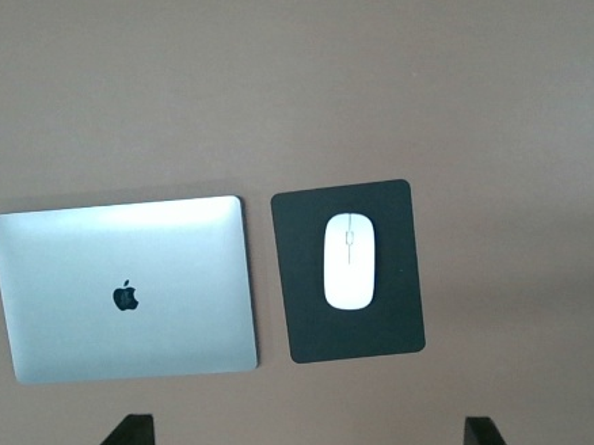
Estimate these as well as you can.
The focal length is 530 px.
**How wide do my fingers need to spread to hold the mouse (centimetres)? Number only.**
5.8

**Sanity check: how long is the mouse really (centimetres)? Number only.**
11.3

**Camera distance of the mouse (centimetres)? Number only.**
61.1

